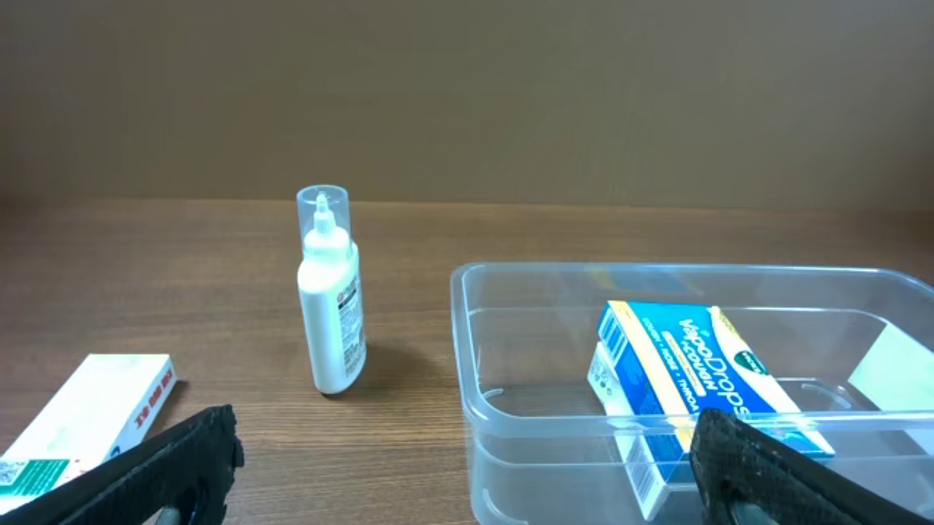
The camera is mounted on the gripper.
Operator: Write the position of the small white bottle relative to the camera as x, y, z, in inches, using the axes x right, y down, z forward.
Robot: (-3.3, 0.2, 11.3)
